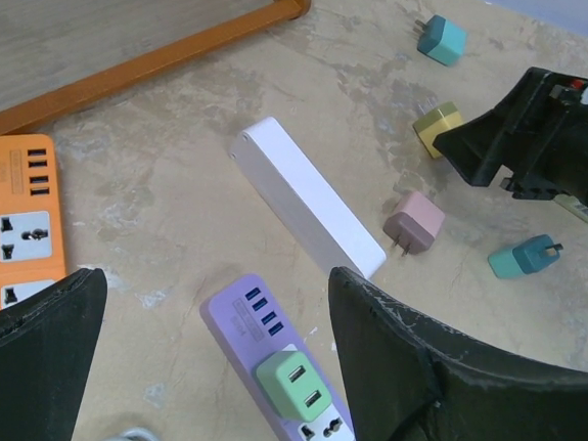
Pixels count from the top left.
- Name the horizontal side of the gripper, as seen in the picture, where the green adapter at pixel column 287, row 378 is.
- right
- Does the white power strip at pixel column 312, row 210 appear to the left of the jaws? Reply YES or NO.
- NO
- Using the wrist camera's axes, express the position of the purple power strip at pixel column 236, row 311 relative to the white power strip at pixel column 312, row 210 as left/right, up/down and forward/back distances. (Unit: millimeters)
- left: 60 millimetres, down: 75 millimetres, back: 24 millimetres
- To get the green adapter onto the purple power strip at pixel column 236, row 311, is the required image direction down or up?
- up
